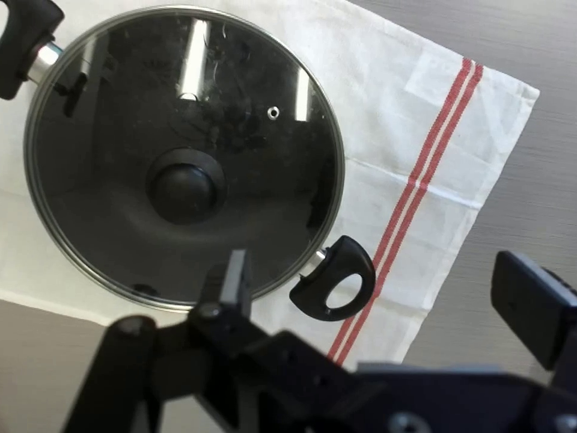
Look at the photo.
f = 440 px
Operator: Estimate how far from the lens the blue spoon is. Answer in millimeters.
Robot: no blue spoon in view
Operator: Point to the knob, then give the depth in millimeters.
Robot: (183, 192), 290mm
